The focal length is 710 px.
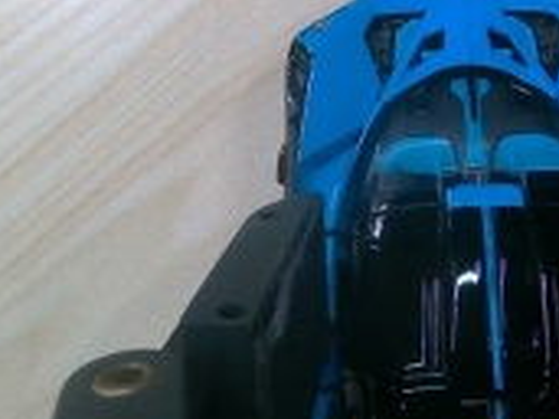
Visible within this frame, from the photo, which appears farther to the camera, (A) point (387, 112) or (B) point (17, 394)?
(B) point (17, 394)

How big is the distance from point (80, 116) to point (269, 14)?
47mm

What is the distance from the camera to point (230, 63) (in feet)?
0.533

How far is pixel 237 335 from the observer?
0.069 m

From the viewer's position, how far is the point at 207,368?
0.071 meters

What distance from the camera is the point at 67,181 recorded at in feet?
0.515

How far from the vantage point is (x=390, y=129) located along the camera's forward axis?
110 mm

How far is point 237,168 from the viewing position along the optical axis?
151mm

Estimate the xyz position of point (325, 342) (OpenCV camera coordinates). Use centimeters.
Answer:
(0.6, 1.7, 9.0)

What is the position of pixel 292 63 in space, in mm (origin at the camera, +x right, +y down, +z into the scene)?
(3, -26, 129)

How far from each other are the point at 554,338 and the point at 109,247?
3.72 inches

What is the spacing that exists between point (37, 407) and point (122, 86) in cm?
6.8

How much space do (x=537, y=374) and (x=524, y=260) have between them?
0.56 inches

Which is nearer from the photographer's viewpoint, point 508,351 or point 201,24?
point 508,351

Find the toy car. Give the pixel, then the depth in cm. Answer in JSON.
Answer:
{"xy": [472, 256], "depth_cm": 8.6}

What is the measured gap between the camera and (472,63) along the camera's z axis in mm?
124

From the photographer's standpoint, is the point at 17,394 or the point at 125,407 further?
the point at 17,394

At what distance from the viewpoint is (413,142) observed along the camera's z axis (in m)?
0.106
